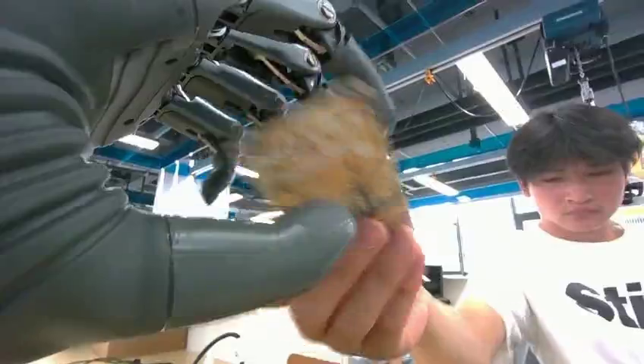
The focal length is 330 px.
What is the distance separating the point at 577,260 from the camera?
62.9 cm

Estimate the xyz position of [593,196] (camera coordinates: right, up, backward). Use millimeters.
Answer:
(470, -14, -577)

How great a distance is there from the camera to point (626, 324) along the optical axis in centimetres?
55.2

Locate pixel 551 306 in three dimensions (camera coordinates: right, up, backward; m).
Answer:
(0.419, -0.225, -0.611)

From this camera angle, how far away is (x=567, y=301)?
0.60 m

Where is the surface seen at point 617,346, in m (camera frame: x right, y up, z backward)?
(0.479, -0.264, -0.541)

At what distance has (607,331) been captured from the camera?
55.5 centimetres

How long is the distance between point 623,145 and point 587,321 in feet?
1.03

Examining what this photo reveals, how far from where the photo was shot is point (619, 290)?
1.906 feet

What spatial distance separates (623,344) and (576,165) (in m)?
0.31

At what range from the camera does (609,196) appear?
578mm

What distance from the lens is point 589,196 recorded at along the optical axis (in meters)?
0.58

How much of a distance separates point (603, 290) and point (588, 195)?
0.18m

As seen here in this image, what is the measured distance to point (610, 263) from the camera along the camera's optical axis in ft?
1.99

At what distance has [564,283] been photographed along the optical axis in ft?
2.03
